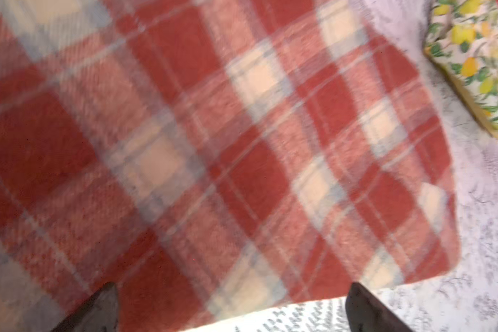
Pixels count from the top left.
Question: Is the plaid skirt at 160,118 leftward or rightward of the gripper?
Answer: left

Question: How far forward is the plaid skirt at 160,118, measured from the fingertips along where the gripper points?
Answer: 6.9 centimetres

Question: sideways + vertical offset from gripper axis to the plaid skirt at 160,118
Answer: left by 4.0 centimetres, up by 4.5 centimetres

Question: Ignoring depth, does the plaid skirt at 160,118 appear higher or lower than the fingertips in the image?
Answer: higher

